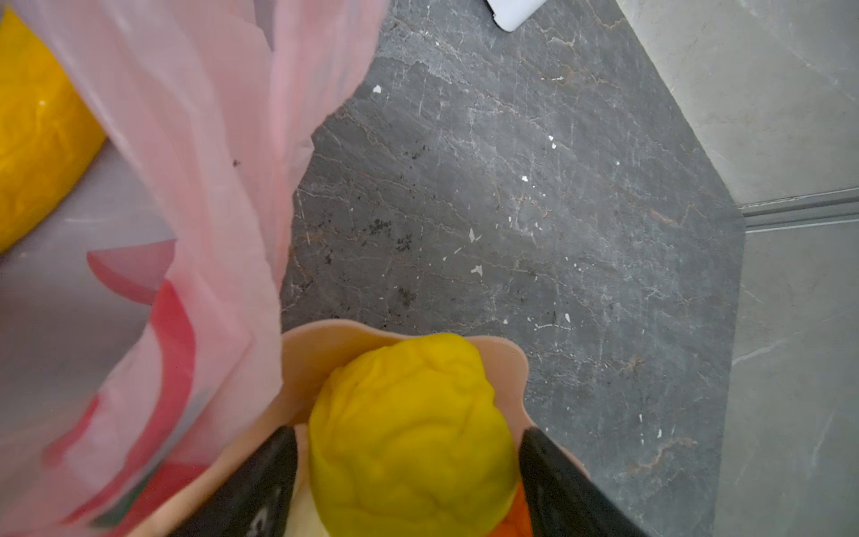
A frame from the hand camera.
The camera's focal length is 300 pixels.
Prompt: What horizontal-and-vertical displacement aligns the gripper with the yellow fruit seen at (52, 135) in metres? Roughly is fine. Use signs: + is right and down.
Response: -0.12, -0.08

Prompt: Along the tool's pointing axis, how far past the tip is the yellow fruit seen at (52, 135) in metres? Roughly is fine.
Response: 0.05

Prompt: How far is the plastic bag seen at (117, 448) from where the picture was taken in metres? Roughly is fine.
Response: 0.07

